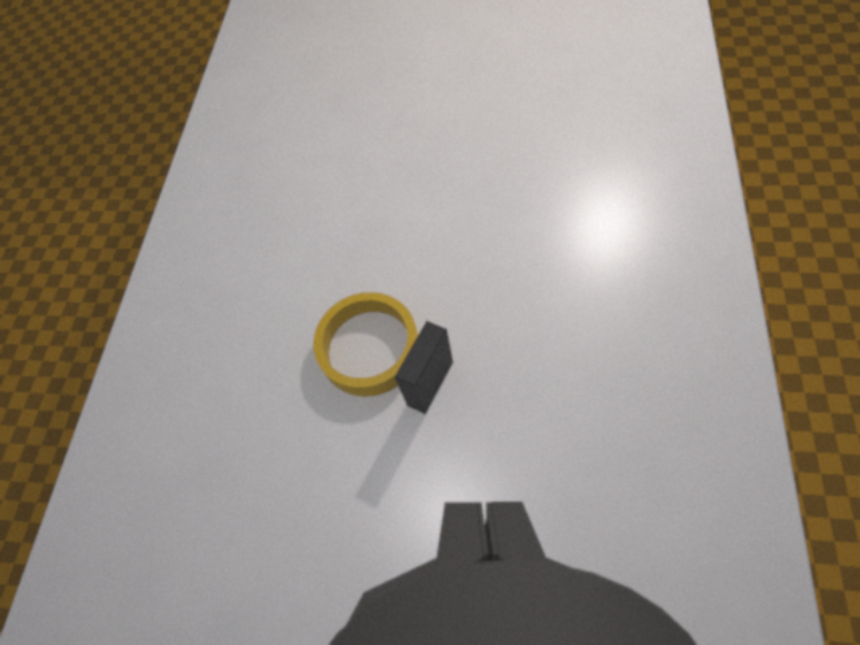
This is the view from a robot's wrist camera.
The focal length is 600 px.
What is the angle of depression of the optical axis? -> 62 deg
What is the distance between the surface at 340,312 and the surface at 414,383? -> 0.129 m
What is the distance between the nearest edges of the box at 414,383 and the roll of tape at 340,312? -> 0.011 m
